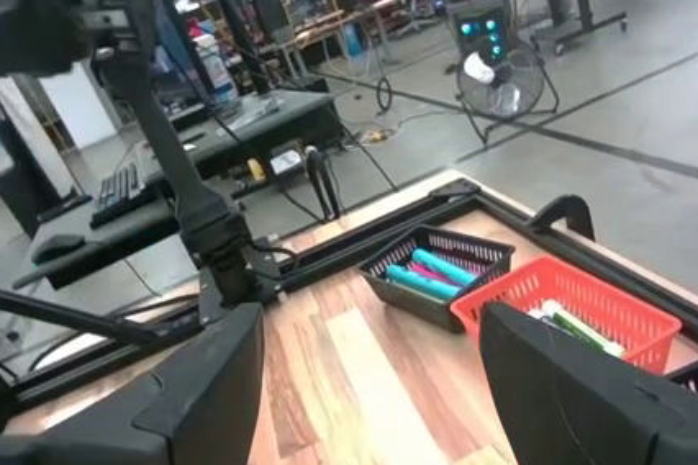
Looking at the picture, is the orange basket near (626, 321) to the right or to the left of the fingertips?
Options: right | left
right
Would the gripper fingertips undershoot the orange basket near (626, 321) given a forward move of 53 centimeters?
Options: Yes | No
No
